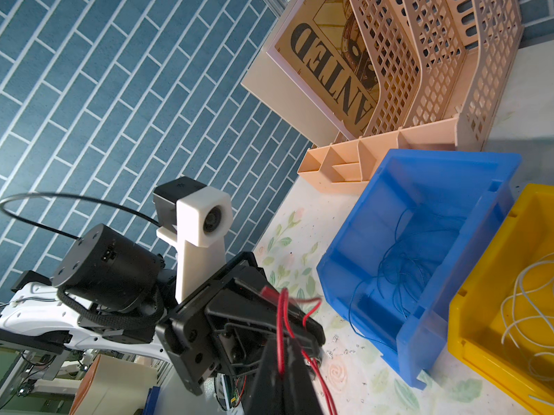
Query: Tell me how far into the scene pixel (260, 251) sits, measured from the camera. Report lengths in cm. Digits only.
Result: 70.4
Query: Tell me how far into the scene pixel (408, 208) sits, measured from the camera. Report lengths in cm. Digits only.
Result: 38.7
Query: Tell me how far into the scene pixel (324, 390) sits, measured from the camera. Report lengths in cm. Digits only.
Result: 25.9
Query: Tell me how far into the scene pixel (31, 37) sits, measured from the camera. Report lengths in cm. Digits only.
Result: 48.6
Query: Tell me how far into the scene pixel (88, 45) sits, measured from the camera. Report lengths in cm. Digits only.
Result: 52.7
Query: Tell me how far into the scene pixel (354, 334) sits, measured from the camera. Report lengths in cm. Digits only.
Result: 37.2
